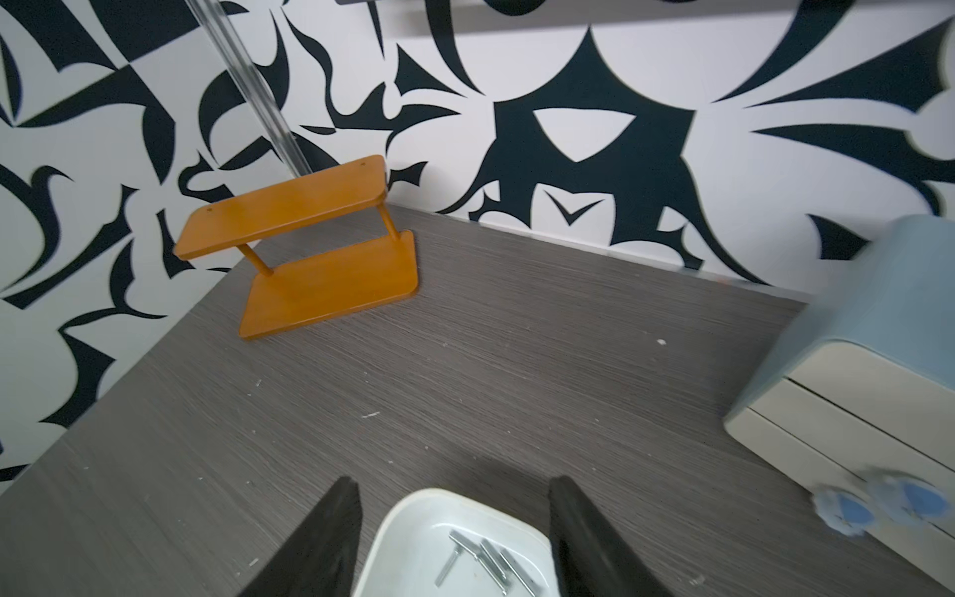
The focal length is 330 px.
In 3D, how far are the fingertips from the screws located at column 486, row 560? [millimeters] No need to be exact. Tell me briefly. I'd put it at 268 mm.
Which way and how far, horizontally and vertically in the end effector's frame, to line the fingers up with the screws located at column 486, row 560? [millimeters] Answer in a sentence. It's 21 mm right and 243 mm down in the gripper's frame.
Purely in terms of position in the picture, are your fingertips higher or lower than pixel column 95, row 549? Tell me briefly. In the picture, the fingertips appear higher than pixel column 95, row 549.
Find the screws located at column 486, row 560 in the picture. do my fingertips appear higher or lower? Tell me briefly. The fingertips are higher in the picture.
